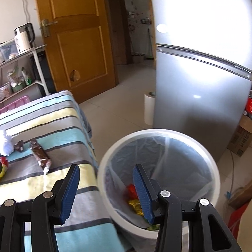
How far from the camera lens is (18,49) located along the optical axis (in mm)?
676

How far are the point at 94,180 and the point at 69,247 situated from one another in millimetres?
107

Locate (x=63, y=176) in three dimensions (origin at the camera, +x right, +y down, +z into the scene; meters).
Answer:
(-0.094, 0.078, 0.185)

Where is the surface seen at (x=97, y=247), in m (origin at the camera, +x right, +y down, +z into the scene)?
(-0.026, 0.137, 0.106)

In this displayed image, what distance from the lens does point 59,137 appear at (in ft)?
0.83

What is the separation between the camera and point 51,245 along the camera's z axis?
0.111 feet

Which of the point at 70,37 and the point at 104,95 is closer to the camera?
the point at 70,37

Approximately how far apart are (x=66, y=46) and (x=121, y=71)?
1370 mm

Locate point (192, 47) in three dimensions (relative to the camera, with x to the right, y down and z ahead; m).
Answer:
(0.292, -0.328, 0.462)

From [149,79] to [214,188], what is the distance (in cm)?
195.0

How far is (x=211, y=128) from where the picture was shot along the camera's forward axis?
0.57 m

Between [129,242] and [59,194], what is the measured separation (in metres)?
0.22

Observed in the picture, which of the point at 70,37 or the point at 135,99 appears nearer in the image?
the point at 70,37

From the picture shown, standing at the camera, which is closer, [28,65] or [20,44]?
[20,44]

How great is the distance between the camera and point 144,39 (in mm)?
3015

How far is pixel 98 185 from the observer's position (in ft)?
0.70

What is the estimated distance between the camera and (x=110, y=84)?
166.7cm

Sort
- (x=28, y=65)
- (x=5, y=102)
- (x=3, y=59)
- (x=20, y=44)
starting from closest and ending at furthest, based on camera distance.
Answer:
1. (x=20, y=44)
2. (x=3, y=59)
3. (x=5, y=102)
4. (x=28, y=65)

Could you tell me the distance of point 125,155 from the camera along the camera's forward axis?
0.32 meters

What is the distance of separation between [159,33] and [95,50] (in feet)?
3.28

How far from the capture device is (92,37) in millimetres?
1209

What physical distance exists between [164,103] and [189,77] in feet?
0.72

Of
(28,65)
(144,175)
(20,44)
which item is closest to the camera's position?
(144,175)
